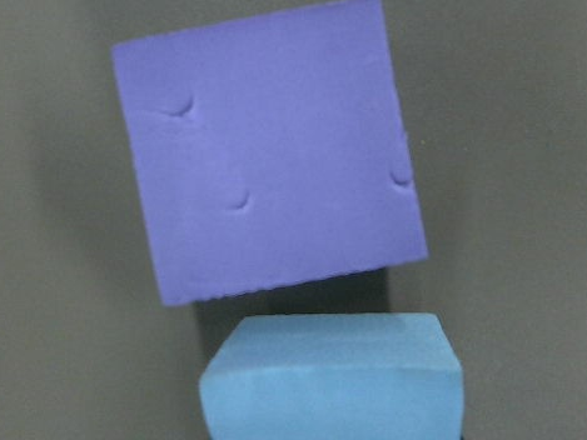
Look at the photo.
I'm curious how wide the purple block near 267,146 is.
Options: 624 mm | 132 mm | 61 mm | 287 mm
61 mm
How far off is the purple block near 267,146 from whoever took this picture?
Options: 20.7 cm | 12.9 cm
12.9 cm
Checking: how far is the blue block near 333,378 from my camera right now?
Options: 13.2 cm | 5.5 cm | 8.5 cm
13.2 cm
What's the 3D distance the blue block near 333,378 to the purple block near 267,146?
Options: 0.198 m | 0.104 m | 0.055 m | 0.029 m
0.055 m
